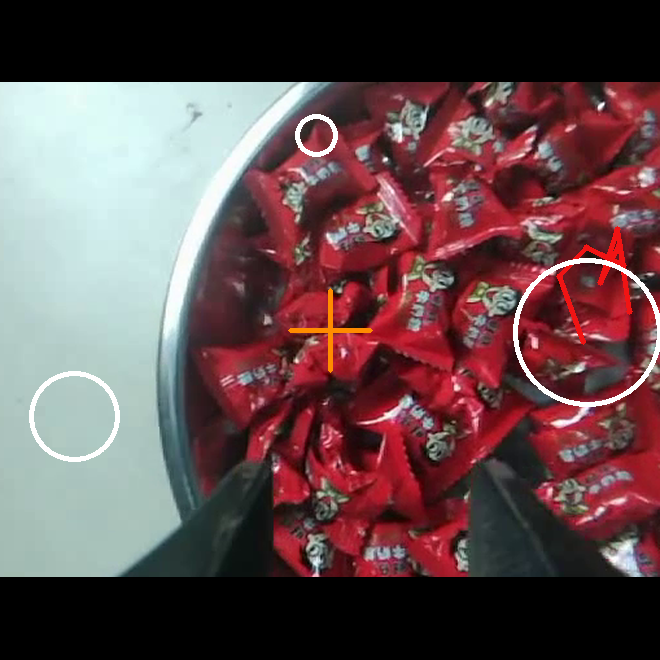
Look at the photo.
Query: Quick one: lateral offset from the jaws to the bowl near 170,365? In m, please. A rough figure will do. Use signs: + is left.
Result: +0.06
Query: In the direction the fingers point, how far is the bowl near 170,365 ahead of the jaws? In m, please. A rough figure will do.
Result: 0.09
